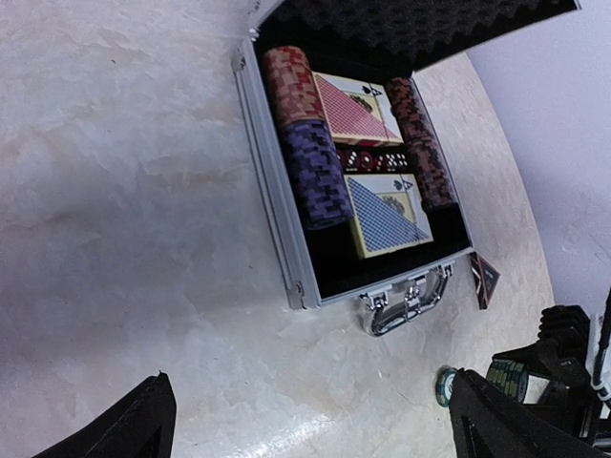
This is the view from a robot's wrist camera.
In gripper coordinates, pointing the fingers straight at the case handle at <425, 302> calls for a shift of 107 mm to the right and 100 mm down.
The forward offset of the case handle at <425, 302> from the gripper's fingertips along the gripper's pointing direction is 168 mm.
